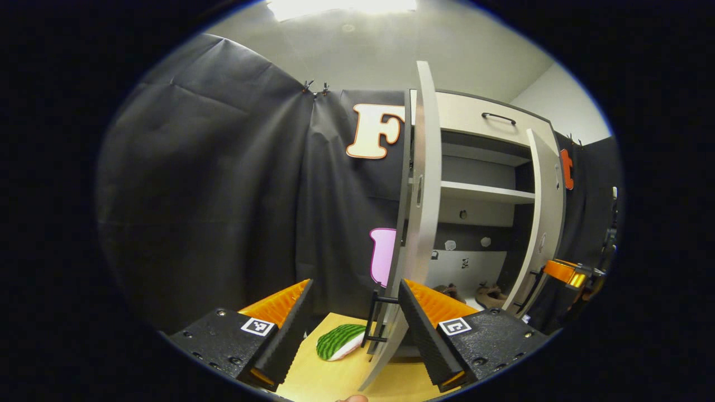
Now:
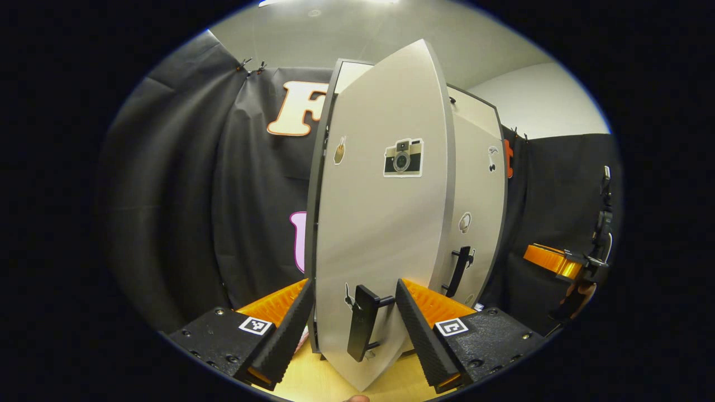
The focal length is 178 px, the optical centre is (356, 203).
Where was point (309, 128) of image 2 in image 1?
[385, 151]
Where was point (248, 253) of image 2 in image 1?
[327, 263]
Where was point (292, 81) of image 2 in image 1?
[360, 103]
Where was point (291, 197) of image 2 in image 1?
[372, 215]
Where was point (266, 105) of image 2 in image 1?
[341, 128]
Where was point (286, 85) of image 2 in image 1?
[355, 107]
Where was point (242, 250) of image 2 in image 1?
[322, 260]
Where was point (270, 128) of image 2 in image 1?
[349, 151]
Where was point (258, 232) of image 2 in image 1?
[339, 245]
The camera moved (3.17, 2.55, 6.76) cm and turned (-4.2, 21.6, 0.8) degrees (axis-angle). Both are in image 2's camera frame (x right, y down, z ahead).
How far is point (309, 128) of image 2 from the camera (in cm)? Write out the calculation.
In image 1: (385, 151)
Lens distortion: too large to triangulate
Estimated depth ≈ 57.9 cm
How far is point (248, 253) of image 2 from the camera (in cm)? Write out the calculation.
In image 1: (327, 263)
Lens distortion: too large to triangulate
Estimated depth ≈ 54.5 cm
